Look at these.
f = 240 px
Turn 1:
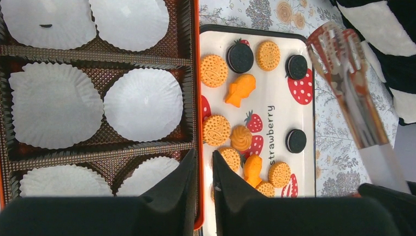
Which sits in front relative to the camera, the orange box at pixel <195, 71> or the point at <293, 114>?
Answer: That would be the orange box at pixel <195, 71>.
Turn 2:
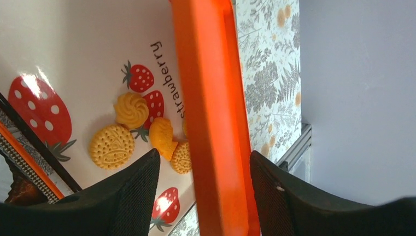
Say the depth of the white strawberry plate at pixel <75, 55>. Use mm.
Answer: I'd say 219 mm.
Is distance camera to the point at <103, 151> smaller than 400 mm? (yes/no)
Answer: yes
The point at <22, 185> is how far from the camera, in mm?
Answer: Around 185 mm.
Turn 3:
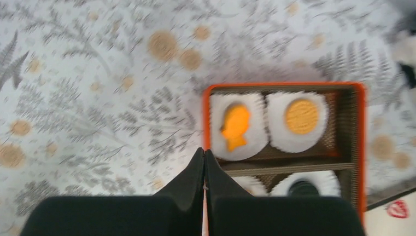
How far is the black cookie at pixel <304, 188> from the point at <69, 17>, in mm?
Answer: About 390 mm.
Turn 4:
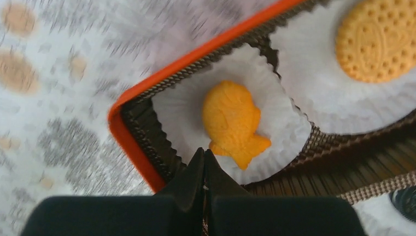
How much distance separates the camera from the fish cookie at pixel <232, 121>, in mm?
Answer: That's 139 mm.
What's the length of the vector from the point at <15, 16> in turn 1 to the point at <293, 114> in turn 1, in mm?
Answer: 425 mm
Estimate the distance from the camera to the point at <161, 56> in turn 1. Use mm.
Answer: About 313 mm.
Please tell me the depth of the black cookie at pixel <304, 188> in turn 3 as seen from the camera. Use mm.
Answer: I'd estimate 335 mm.
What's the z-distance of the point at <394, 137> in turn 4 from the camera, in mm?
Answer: Maybe 137 mm.
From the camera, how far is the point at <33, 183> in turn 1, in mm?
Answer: Around 250 mm.
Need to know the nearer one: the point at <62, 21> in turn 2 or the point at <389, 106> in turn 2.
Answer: That would be the point at <62, 21> in turn 2.
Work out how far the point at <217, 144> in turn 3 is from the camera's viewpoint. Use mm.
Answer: Maybe 315 mm.
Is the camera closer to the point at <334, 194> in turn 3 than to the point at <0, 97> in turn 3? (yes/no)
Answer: no
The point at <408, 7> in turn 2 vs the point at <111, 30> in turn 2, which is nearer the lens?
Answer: The point at <111, 30> in turn 2 is nearer the lens.
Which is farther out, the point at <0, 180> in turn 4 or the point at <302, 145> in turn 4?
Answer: The point at <0, 180> in turn 4 is the more distant one.
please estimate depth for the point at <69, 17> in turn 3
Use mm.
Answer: It's roughly 299 mm from the lens.
